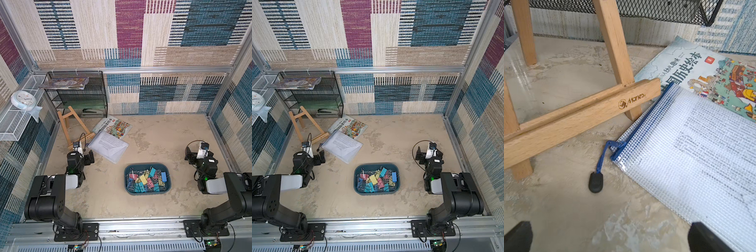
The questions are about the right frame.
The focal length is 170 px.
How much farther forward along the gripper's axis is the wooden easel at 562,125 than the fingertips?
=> 7.0 cm ahead.
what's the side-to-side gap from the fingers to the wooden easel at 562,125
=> 4.4 cm left or so.
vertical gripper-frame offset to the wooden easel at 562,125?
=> That's 3.1 cm up, gripper frame.
